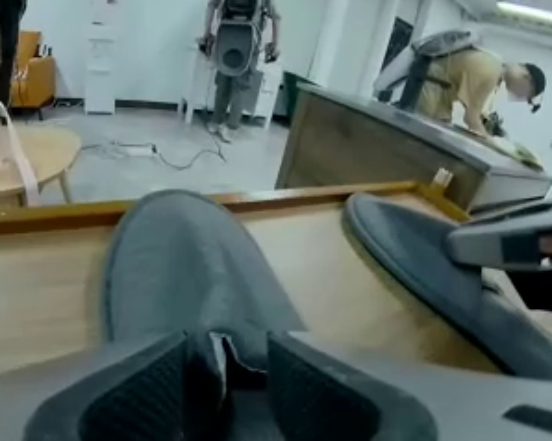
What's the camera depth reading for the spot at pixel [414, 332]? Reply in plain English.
I'd say 19.3 centimetres.

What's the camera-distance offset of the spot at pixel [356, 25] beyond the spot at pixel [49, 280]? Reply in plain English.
Approximately 322.0 centimetres.

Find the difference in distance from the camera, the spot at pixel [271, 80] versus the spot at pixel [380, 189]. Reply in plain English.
About 240.7 centimetres further away.

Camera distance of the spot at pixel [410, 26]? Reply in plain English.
Around 375.5 centimetres.

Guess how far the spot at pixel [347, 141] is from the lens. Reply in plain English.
Estimated at 55.5 centimetres.

